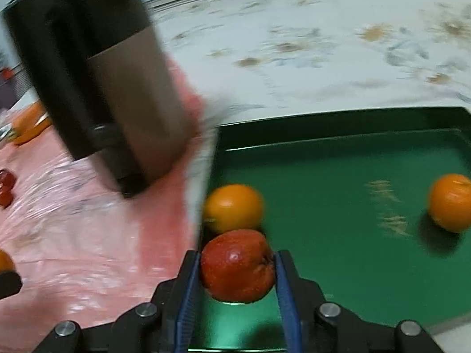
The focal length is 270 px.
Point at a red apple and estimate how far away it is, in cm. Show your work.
Location: (238, 260)
Endpoints: (201, 267), (274, 265)
Span in the image = sqrt((274 - 201)**2 + (267 - 265)**2) = 73 px
Actual span ~ 3.0 cm
Distance = focal length * actual span / span in the image = 270 * 3.0 / 73 = 11.1 cm
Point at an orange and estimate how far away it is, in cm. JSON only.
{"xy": [453, 198], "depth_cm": 15.2}
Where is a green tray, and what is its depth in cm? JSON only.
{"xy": [345, 182], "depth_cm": 23.0}
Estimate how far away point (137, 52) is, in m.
0.221
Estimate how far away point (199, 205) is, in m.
0.242
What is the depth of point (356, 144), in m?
0.263
